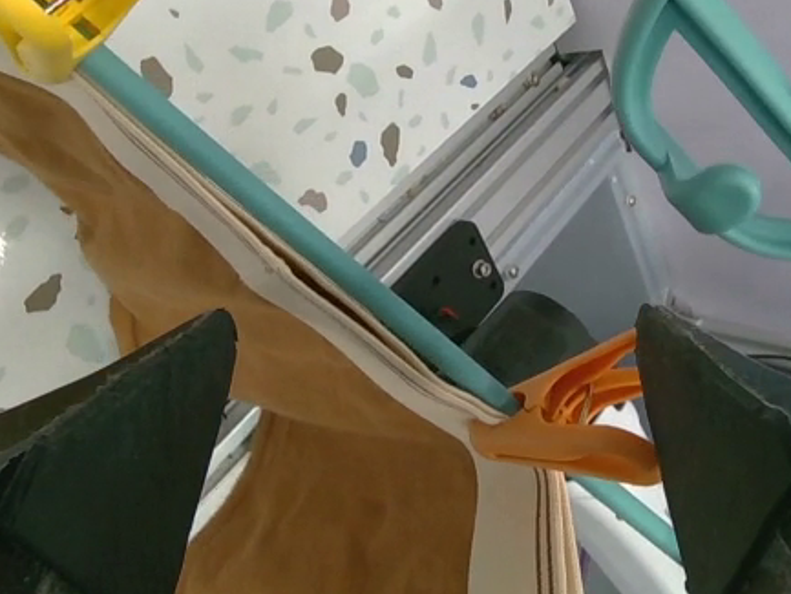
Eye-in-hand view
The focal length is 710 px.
Which side of the yellow clip near (48,22) is the inner side, facing the orange clothespin near (550,434), in the image, left or right?
Answer:
right
Which way, left or right, should you tell someone standing in front of the camera and facing it to turn so the yellow clip near (48,22) is straight ahead?
Answer:
right
After a pan to centre the orange clothespin near (550,434) that goes twice as far as needed, on which side of centre does the orange clothespin near (550,434) end up, left or right?
Answer:
left
